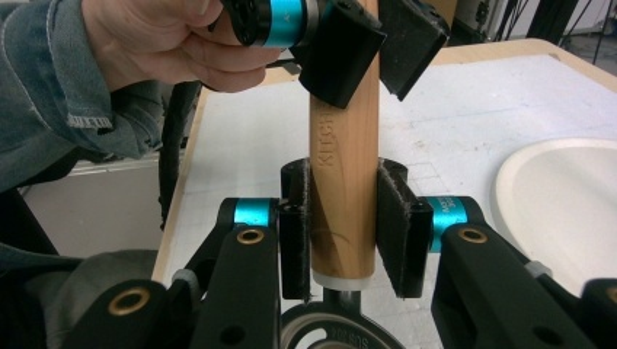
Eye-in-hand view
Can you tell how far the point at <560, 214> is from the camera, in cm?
Maybe 23.8 cm.
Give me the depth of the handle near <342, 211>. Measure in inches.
About 3.5 in.
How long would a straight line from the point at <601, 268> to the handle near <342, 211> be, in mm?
roughly 220 mm
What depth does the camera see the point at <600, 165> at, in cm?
Roughly 27.4 cm from the viewpoint.
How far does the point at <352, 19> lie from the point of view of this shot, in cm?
Roughly 6.6 cm.
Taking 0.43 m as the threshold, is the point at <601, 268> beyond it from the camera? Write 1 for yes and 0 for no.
0
